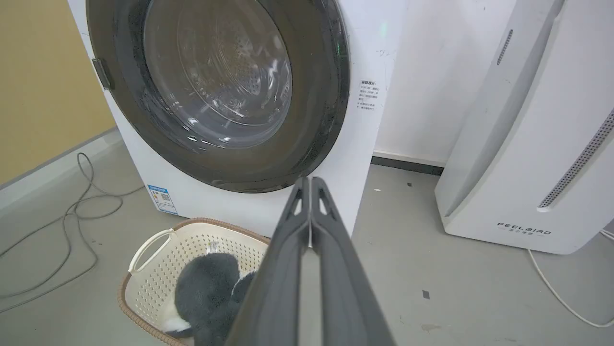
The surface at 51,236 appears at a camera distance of 69 centimeters.
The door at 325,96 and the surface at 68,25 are 111 centimeters apart.
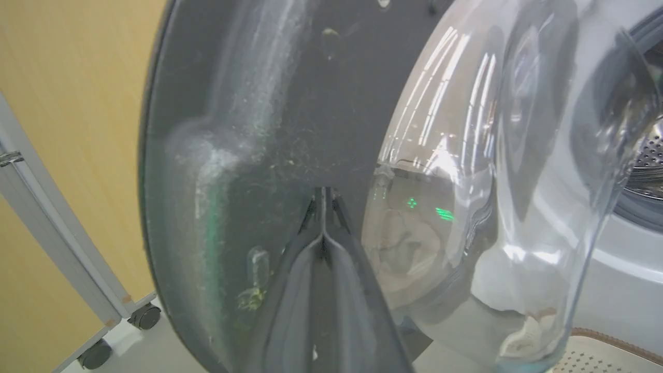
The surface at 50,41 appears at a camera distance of 31 centimeters.
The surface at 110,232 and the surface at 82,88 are 25 centimeters apart.
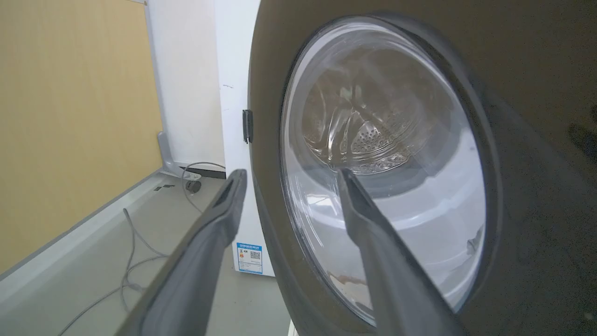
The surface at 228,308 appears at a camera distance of 59 centimeters.
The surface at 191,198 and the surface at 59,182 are 44 centimeters apart.
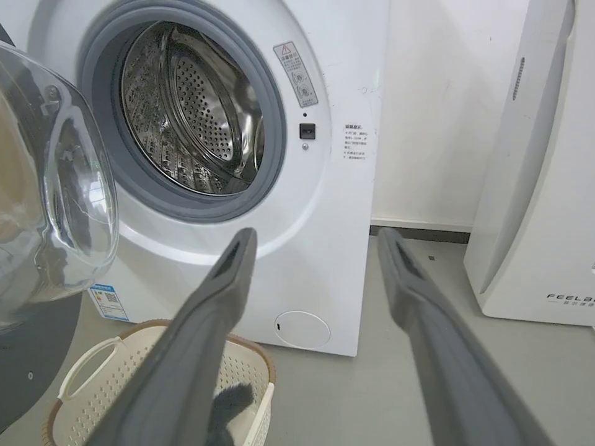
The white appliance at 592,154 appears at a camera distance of 47 centimeters.
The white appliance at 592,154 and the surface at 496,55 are 39 centimeters apart.
